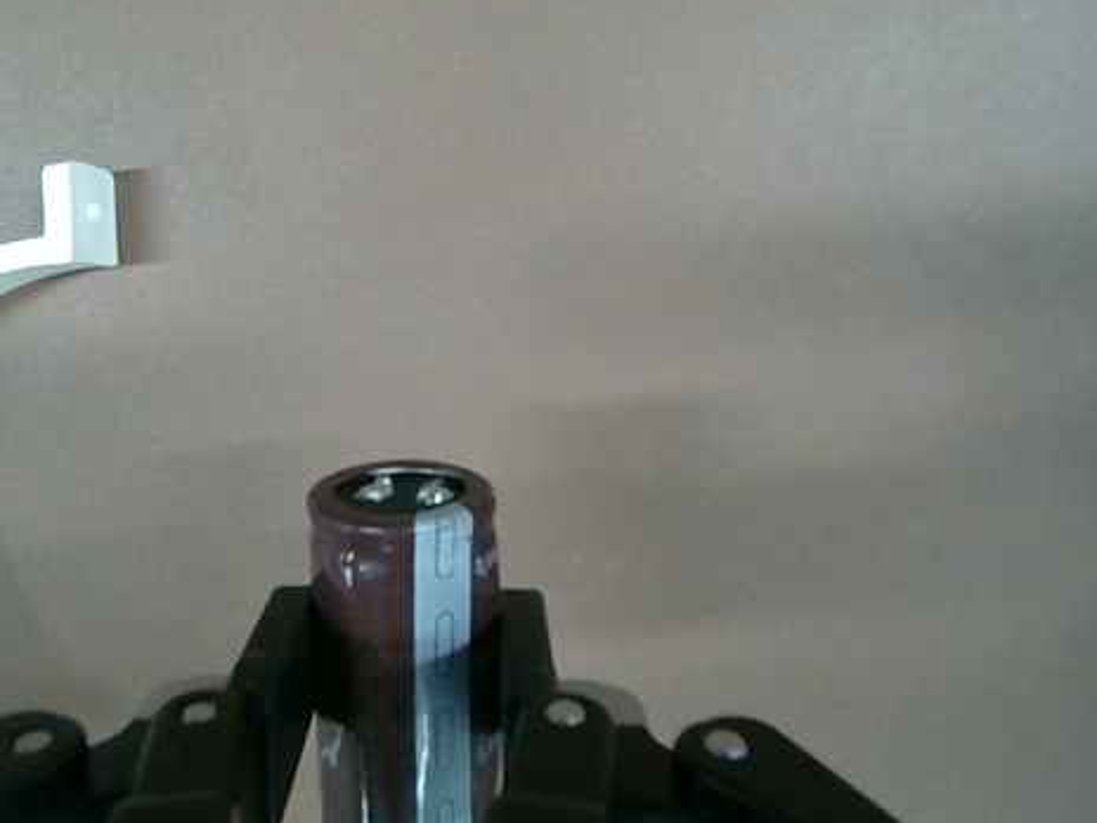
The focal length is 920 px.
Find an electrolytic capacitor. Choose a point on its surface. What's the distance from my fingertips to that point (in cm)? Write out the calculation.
Where the fingertips would meet: at (403, 673), depth ≈ 16.4 cm
Electrolytic capacitor: at (400, 658), depth ≈ 13.3 cm
Ahead = object depth − fingertip depth = 13.3 − 16.4 = -3.1 cm
Right of the fingertips ≈ 0.1 cm
Down from the fingertips ≈ -1.4 cm
Total distance = √(ahead² + right² + down²) = √((-3.1)² + 0.1² + (-1.4)²) = 3.4 cm
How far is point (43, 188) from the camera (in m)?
0.223
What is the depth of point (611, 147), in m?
0.239
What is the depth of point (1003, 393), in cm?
24.1
